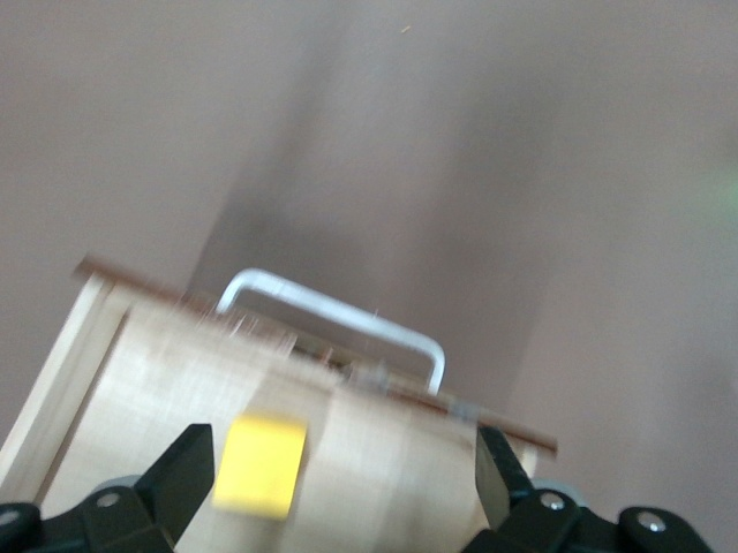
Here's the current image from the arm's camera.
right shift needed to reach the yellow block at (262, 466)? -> No
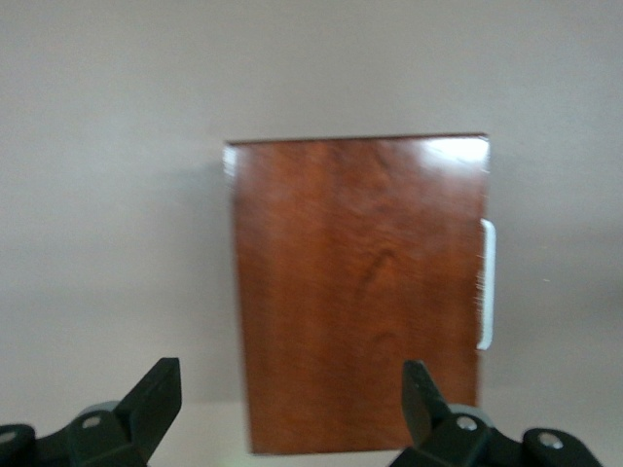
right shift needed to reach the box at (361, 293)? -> Yes
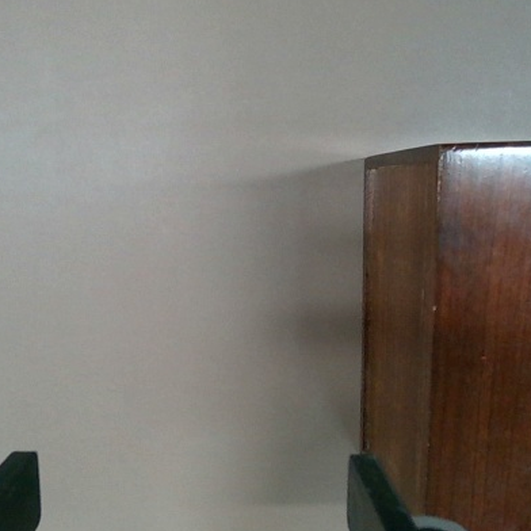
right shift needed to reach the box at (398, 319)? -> Yes
